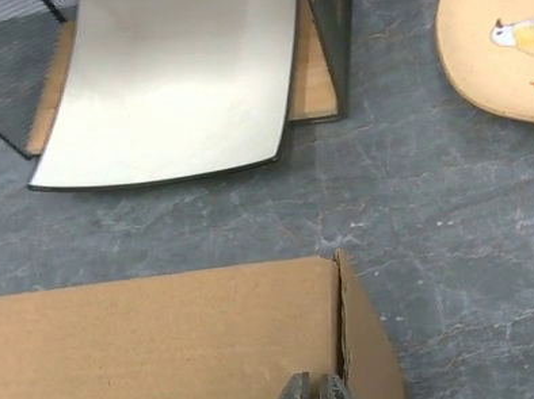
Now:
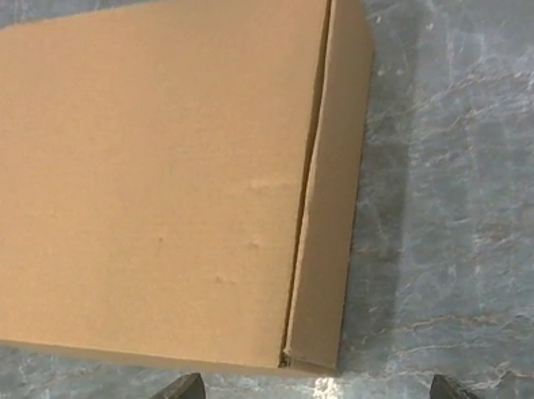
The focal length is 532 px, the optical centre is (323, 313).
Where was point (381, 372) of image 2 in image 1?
out of view
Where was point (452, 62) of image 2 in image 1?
[441, 313]
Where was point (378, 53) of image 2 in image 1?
[379, 301]
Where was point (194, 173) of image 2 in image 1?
out of view
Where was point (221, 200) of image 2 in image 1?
out of view
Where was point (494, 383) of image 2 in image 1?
out of view
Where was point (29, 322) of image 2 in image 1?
out of view
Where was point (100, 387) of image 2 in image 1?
out of view
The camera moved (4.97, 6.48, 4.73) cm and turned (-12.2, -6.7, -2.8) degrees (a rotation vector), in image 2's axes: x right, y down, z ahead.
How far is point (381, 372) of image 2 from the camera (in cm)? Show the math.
Match in image 1: out of view, so can't triangulate
Estimated depth ≈ 26.3 cm
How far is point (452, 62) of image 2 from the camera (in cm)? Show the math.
Match in image 1: (441, 313)
Lens distortion: small
Without the rotation = (441, 313) rotated by (12.2, 6.7, 2.8) degrees = (515, 204)
Disparity in y = 204 - 62 = 142 px
Pixels from centre = 204 - 313 = -109 px
Depth = (focal length × move down - pixels from centre × move ahead) / disparity = (532 × 6.48 - (-109) × 4.73) / 142 = (3447.36 - (-515.57)) / 142 = 3962.93 / 142 = 27.9 cm
